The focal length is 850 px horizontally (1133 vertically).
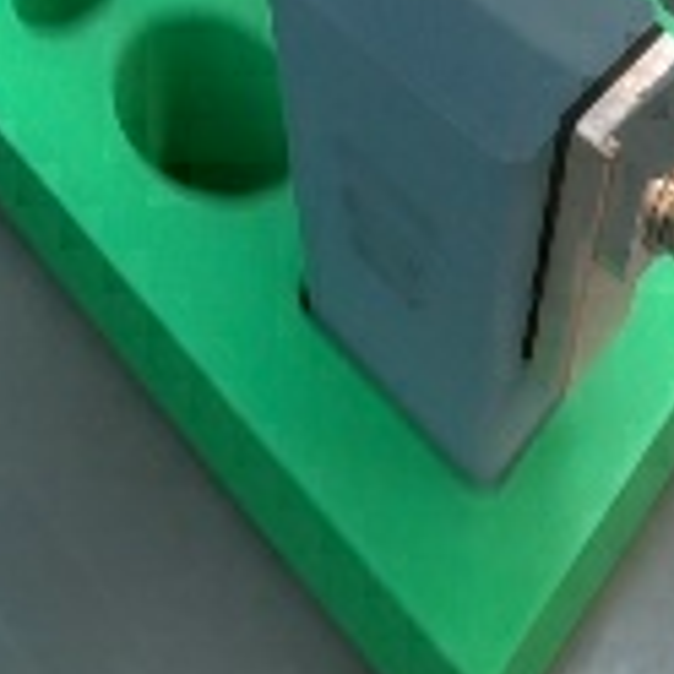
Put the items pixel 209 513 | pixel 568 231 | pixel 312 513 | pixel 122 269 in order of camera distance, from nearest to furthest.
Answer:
1. pixel 568 231
2. pixel 312 513
3. pixel 122 269
4. pixel 209 513

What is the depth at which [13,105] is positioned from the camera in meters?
0.21

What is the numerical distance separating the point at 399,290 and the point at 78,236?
3.65 inches

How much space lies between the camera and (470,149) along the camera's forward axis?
10.9 cm

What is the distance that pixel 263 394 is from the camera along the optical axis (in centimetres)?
17.1

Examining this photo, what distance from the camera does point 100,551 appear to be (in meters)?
0.21

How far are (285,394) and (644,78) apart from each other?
86mm

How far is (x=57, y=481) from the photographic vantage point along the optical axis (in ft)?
0.74

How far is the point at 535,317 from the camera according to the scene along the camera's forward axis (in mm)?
130

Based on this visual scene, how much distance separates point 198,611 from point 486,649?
0.277 ft

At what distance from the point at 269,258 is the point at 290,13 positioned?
62 mm

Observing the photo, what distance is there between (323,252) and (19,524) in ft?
0.37

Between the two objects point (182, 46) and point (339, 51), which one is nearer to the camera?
point (339, 51)

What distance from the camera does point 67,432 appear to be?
0.756 ft

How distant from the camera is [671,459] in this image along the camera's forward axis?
0.19 m

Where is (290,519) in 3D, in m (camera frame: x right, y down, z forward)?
(-0.010, 0.029, 0.182)

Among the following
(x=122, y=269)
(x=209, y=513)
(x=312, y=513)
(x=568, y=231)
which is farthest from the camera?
(x=209, y=513)

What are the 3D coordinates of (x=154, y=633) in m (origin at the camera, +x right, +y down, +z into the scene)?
(-0.043, 0.053, 0.204)

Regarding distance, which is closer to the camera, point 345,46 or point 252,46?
point 345,46

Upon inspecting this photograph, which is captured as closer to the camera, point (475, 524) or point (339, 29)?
point (339, 29)

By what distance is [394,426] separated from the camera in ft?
0.54

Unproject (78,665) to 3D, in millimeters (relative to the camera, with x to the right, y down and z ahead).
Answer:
(-61, 58, 202)
